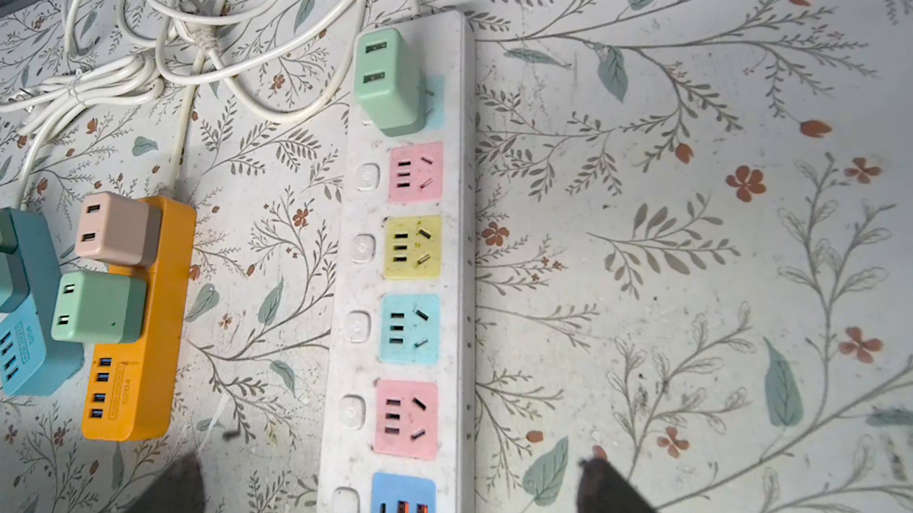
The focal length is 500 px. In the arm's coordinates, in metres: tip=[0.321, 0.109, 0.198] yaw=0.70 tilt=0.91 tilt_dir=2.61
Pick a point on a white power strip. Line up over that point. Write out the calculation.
White power strip: pixel (398, 307)
Where the gripper would land: (527, 437)
Offset right in the picture ≈ -0.059 m
Offset up in the picture ≈ 0.062 m
Picture right, in the arm's axes = (cos(yaw), sin(yaw)) = (cos(0.70), sin(0.70)) = (0.765, 0.644)
Picture up, in the arm's axes = (-sin(yaw), cos(yaw)) = (-0.644, 0.765)
Move = offset right × picture right + offset up × picture up = -0.059 × (0.765, 0.644) + 0.062 × (-0.644, 0.765) = (-0.085, 0.009) m
Goal = tip + move = (0.321, 0.109) + (-0.085, 0.009) = (0.236, 0.118) m
Length of the move = √((-0.085)² + 0.009²) = 0.085 m
Lined up already (within 0.02 m)? 0.085 ≥ 0.02, so no
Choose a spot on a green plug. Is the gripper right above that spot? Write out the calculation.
Green plug: pixel (387, 81)
Where the gripper would land: (527, 437)
Offset right in the picture ≈ -0.044 m
Offset up in the picture ≈ 0.163 m
Picture right, in the arm's axes = (cos(yaw), sin(yaw)) = (cos(0.70), sin(0.70)) = (0.765, 0.644)
Picture up, in the arm's axes = (-sin(yaw), cos(yaw)) = (-0.644, 0.765)
Move = offset right × picture right + offset up × picture up = -0.044 × (0.765, 0.644) + 0.163 × (-0.644, 0.765) = (-0.139, 0.096) m
Goal = tip + move = (0.321, 0.109) + (-0.139, 0.096) = (0.182, 0.205) m
Length of the move = √((-0.139)² + 0.096²) = 0.169 m
Lined up (within 0.02 m)? 0.169 ≥ 0.02, so no
